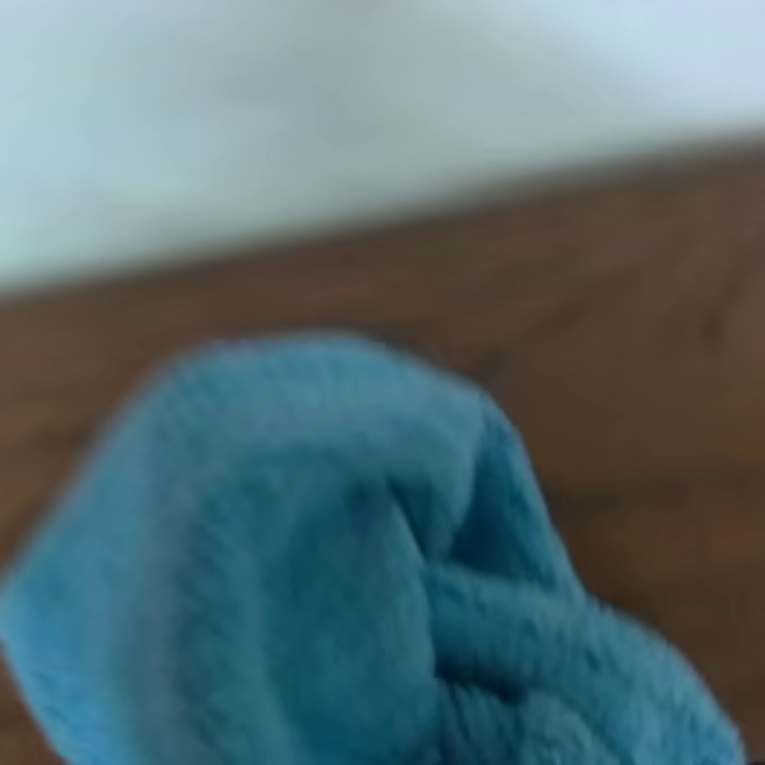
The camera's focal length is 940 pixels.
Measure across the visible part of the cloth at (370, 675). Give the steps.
Real size ~ 13.9 cm
Endpoints: (15, 675), (694, 675)
Size in pixels = 694 - 15 = 679 px
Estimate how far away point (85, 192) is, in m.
0.26
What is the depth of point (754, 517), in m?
0.24
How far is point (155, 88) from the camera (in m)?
0.23
